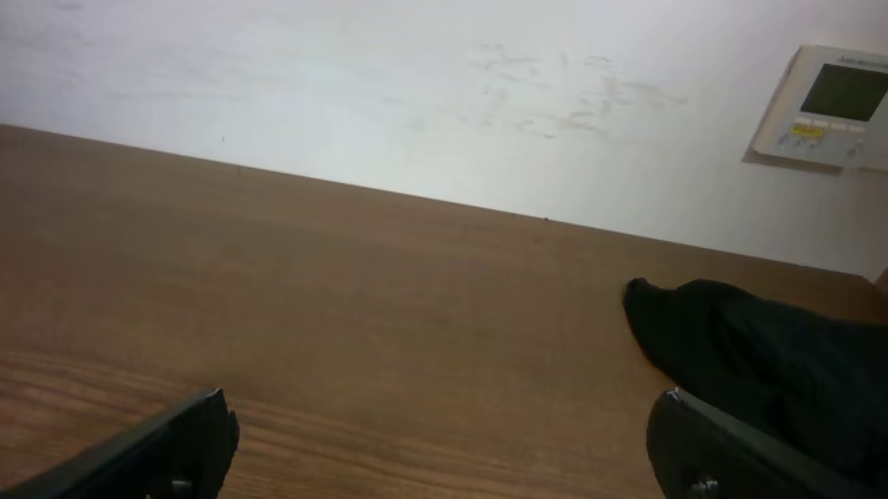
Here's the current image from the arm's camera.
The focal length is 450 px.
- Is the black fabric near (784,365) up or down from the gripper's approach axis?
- down
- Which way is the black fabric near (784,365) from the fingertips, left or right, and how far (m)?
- right by 0.293m
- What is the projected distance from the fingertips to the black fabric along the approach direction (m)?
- 0.236m
